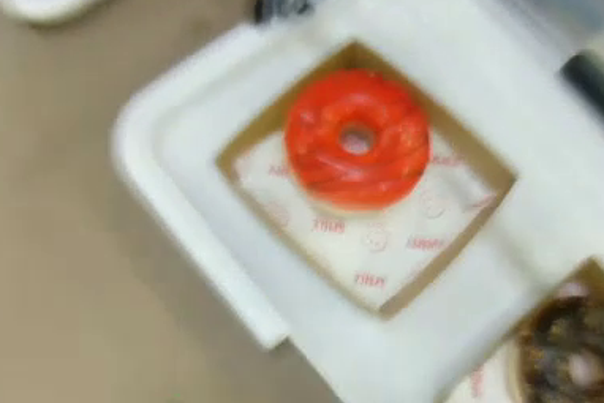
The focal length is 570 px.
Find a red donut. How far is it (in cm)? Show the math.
Pixel: (358, 130)
Edges: (285, 140), (429, 140)
Size in pixels = 429 − 285 = 144 px
Physical size ≈ 8.6 cm
Distance = focal length × physical size / size in pixels = 570 × 8.6 / 144 = 34.0 cm
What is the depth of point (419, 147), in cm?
33.6
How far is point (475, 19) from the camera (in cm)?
39.4
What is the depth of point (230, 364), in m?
0.342
